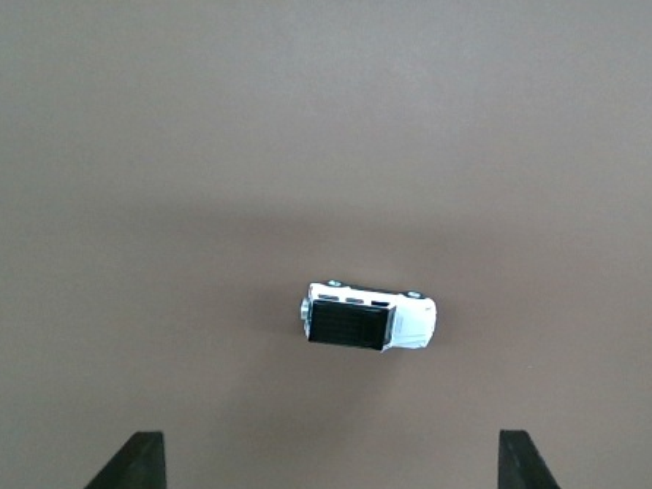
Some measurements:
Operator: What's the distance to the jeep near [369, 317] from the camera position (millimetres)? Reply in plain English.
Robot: Close to 499 millimetres.
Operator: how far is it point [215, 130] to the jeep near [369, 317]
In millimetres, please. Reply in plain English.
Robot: Straight line: 226 millimetres.
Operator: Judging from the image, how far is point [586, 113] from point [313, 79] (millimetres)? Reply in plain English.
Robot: Roughly 262 millimetres in a straight line.
